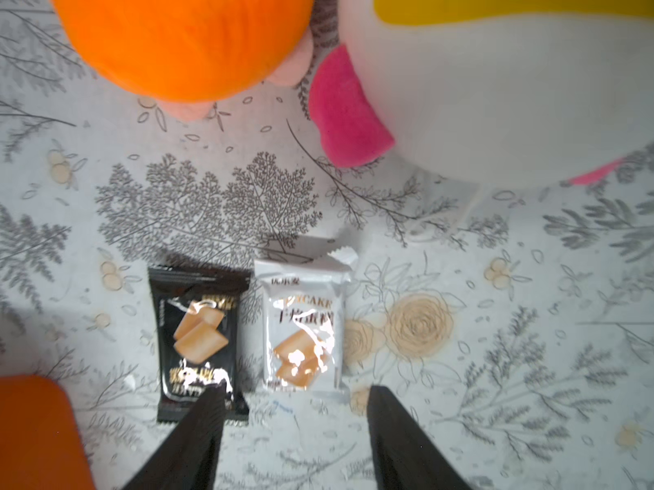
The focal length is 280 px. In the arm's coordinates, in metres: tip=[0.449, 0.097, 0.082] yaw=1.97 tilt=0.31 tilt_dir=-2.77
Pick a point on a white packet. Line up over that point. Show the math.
White packet: at (301, 288)
Where the gripper would land: (297, 332)
Offset right in the picture ≈ 0.003 m
Offset up in the picture ≈ 0.022 m
Picture right, in the arm's axes = (cos(yaw), sin(yaw)) = (cos(1.97), sin(1.97)) = (-0.389, 0.921)
Picture up, in the arm's axes = (-sin(yaw), cos(yaw)) = (-0.921, -0.389)
Move = offset right × picture right + offset up × picture up = 0.003 × (-0.389, 0.921) + 0.022 × (-0.921, -0.389) = (-0.021, -0.006) m
New position = tip + move = (0.449, 0.097) + (-0.021, -0.006) = (0.428, 0.091) m
Length of the move = √((-0.021)² + (-0.006)²) = 0.022 m
Lined up already (within 0.02 m)? 0.022 ≥ 0.02, so no
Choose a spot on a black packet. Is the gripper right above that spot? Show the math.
Black packet: at (187, 290)
Where the gripper would land: (297, 332)
Offset right in the picture ≈ -0.058 m
Offset up in the picture ≈ 0.020 m
Picture right, in the arm's axes = (cos(yaw), sin(yaw)) = (cos(1.97), sin(1.97)) = (-0.389, 0.921)
Picture up, in the arm's axes = (-sin(yaw), cos(yaw)) = (-0.921, -0.389)
Move = offset right × picture right + offset up × picture up = -0.058 × (-0.389, 0.921) + 0.020 × (-0.921, -0.389) = (0.004, -0.061) m
New position = tip + move = (0.449, 0.097) + (0.004, -0.061) = (0.453, 0.036) m
Length of the move = √(0.004² + (-0.061)²) = 0.061 m
Lined up (within 0.02 m)? 0.061 ≥ 0.02, so no
